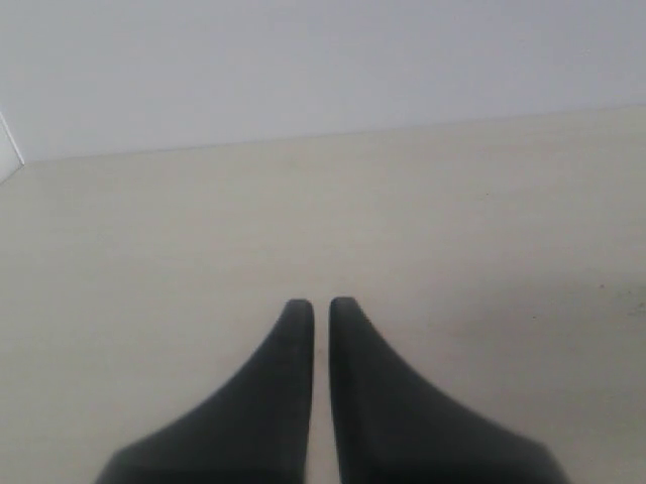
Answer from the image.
From where this photo was taken, how far away is the spot at (x=326, y=176)? The depth is 58.6 centimeters.
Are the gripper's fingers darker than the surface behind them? Yes, they're much darker.
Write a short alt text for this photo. A robot gripper's view of an empty, light-coloured surface.
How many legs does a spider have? A spider has eight legs.
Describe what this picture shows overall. Two dark gripper fingers reach up from the bottom of the frame over a pale, flat surface with nothing set on it. A plain, light bluish-grey area runs across the top. The surface has a few small dark marks toward the right.
Distance from camera to the table at (x=485, y=223): does it exceed 90 centimeters? No
does the spot at (x=392, y=205) exceed 79 centimeters in distance from the camera No
